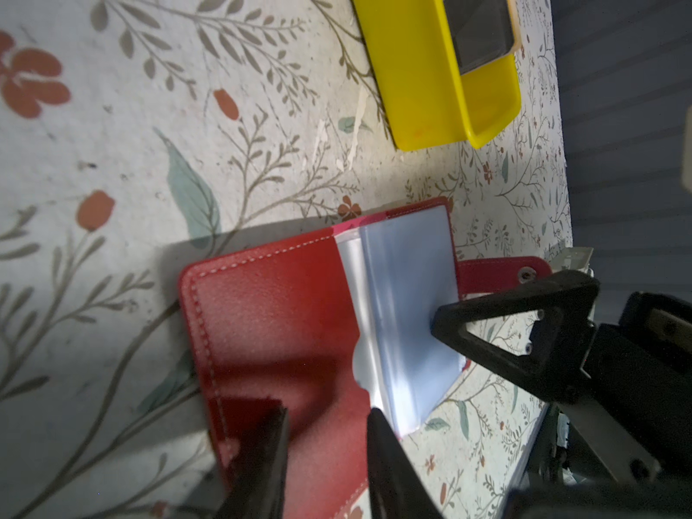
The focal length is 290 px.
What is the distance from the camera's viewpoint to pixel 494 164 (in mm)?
271

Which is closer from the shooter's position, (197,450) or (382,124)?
(197,450)

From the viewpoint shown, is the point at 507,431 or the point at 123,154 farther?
the point at 507,431

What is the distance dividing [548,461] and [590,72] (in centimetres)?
56.3

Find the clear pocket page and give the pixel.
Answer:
(404,292)

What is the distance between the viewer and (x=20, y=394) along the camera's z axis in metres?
0.056

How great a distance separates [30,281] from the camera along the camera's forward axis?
5.8cm

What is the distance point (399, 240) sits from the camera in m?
0.147

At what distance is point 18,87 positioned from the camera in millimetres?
58

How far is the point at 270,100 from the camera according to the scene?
104mm

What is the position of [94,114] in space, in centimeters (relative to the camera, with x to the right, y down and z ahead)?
(-6.2, -3.3, 6.7)

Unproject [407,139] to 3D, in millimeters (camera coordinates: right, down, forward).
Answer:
(30, -57, 150)

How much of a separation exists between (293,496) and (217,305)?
6.8cm

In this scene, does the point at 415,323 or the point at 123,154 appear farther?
the point at 415,323

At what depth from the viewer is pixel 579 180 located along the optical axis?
552mm

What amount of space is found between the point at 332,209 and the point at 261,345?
60 mm

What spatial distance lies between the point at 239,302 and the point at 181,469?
1.78 inches

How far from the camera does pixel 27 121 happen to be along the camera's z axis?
0.192 feet
